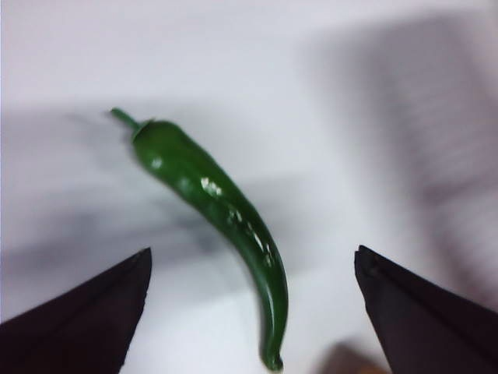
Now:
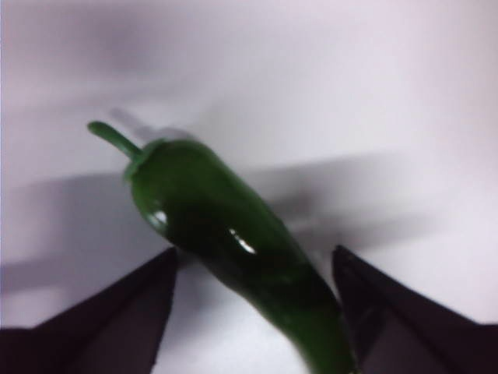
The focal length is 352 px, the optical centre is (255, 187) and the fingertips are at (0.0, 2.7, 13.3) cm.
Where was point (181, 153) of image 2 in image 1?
[164, 126]
